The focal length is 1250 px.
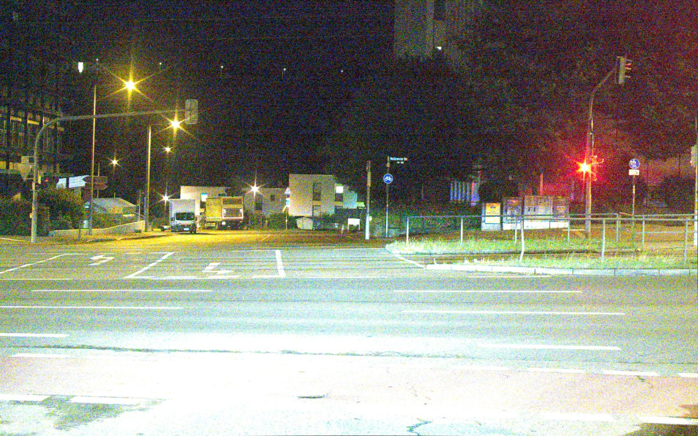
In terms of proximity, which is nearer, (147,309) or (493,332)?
(493,332)

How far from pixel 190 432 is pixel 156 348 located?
4.60 metres

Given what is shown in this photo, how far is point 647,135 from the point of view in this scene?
6197 cm

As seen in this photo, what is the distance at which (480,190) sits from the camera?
213ft

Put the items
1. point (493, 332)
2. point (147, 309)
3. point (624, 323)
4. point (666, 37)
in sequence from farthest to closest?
1. point (666, 37)
2. point (147, 309)
3. point (624, 323)
4. point (493, 332)

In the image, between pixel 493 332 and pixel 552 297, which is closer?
pixel 493 332

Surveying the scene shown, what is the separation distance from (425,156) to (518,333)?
43.3m

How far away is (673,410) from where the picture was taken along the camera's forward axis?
968 centimetres

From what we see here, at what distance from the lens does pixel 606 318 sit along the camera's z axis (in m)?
16.6

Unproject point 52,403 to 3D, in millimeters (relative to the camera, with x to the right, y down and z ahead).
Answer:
(-2205, 1413, 9322)

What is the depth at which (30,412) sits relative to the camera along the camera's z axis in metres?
8.86

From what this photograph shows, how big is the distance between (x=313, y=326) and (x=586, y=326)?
11.2 feet

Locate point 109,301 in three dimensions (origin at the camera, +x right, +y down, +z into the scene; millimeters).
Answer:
(-3497, 1294, 18399)

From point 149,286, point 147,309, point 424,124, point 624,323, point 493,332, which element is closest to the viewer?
point 493,332

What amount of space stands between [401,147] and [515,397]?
4890cm

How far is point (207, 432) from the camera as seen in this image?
27.4ft

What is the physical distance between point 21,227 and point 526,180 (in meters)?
25.0

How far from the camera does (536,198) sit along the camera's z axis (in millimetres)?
52610

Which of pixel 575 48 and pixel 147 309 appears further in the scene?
pixel 575 48

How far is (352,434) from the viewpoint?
27.4 feet

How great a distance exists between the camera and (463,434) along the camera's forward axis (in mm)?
8436

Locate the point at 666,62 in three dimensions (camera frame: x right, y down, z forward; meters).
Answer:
(13.81, -6.48, 53.71)

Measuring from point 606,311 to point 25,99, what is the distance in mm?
54963
